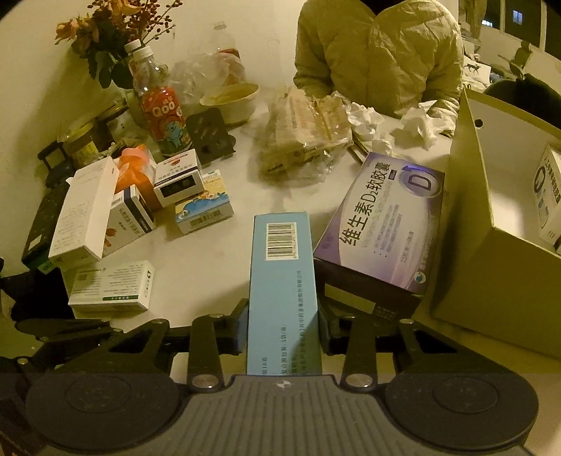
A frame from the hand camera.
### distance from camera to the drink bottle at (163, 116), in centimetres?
I'd estimate 35.8 centimetres.

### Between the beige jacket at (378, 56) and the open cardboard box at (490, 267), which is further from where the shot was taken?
I think the beige jacket.

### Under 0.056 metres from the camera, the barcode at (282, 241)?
no

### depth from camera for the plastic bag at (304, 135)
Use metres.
Maybe 0.333 metres.

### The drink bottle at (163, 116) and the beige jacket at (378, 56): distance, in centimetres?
I'd say 48.1 centimetres.

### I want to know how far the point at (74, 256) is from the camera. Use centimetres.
About 20.7 centimetres.

